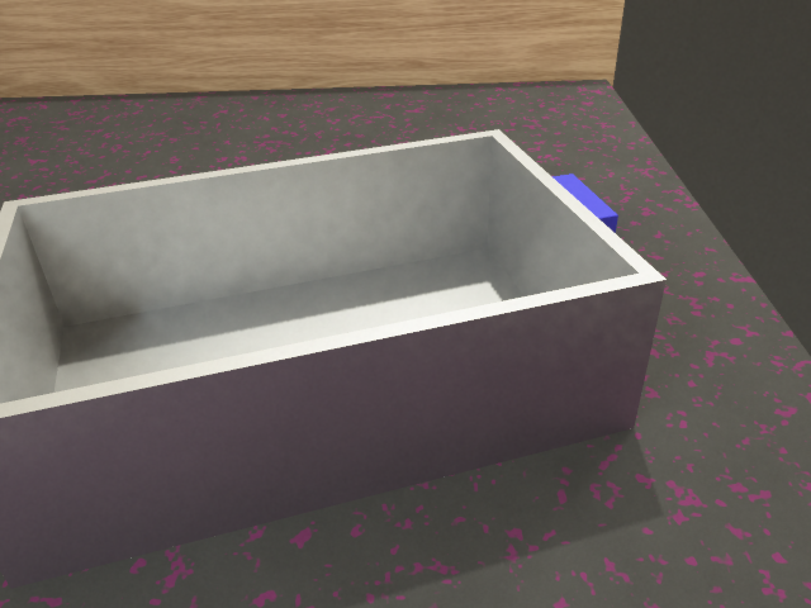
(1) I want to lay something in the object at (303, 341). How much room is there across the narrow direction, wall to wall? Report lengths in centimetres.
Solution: 16.8
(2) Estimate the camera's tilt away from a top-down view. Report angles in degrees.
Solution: 55
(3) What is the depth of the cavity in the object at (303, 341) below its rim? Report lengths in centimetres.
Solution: 8.2
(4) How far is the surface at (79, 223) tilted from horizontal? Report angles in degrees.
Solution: 90
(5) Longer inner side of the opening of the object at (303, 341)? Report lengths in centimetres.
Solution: 27.5
